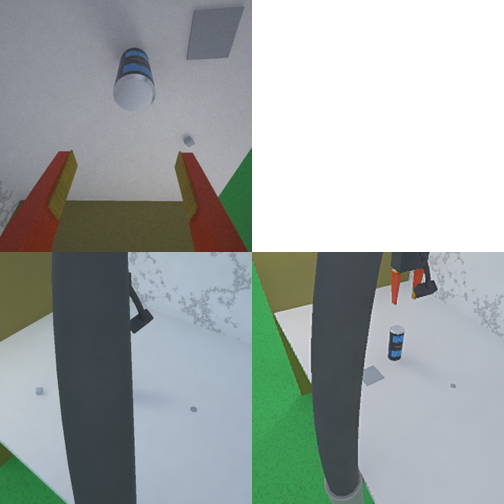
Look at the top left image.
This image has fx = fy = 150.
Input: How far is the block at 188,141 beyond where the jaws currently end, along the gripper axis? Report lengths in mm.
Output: 224 millimeters
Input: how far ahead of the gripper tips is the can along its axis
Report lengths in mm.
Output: 105 millimeters
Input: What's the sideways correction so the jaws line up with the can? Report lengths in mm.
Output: 6 millimeters right
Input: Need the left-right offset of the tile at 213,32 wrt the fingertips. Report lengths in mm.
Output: 137 millimeters right
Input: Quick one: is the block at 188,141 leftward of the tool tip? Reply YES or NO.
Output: NO
